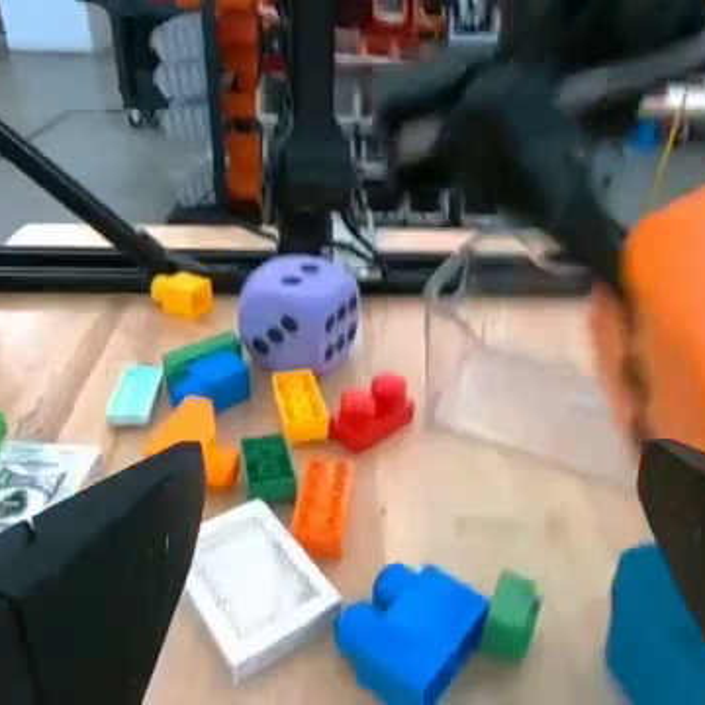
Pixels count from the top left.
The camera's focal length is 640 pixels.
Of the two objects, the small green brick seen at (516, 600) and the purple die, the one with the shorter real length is the small green brick.
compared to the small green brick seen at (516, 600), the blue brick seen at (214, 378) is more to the left in this shot.
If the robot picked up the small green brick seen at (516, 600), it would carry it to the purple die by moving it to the left in the frame.
